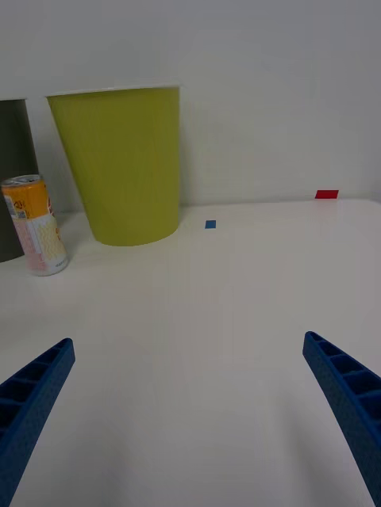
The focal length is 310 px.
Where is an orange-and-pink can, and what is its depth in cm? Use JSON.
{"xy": [34, 224], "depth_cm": 40.9}
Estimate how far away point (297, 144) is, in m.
0.600
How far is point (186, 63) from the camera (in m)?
0.540
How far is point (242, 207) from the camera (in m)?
0.641
